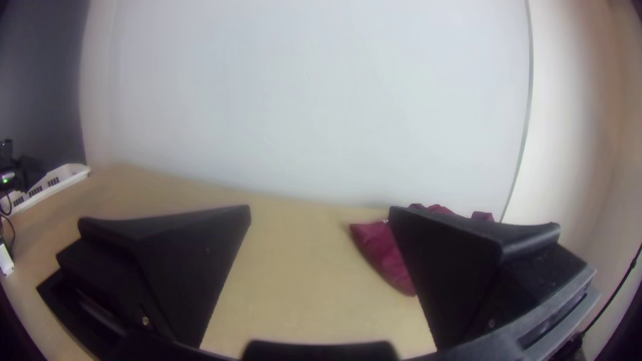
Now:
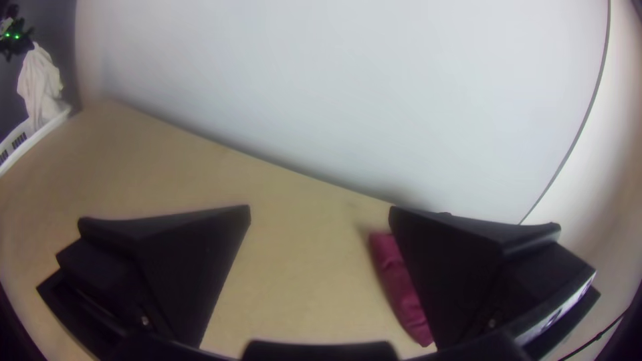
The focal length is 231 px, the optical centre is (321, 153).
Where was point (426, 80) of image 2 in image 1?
[375, 107]
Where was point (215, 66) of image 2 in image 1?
[217, 130]
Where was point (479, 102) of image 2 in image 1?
[422, 112]
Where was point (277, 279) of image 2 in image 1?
[279, 259]
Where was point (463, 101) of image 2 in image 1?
[409, 115]
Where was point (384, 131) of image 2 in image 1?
[353, 156]
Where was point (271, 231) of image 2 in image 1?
[273, 233]
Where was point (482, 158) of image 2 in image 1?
[443, 157]
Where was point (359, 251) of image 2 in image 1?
[344, 238]
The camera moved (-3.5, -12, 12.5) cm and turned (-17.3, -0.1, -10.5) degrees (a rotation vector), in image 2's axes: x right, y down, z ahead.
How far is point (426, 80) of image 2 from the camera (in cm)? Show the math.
Match in image 1: (375, 107)
Lens distortion: too large to triangulate
Depth ~ 42.9 cm
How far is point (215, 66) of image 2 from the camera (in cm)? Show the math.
Match in image 1: (217, 130)
Lens distortion: too large to triangulate
Depth ~ 51.9 cm
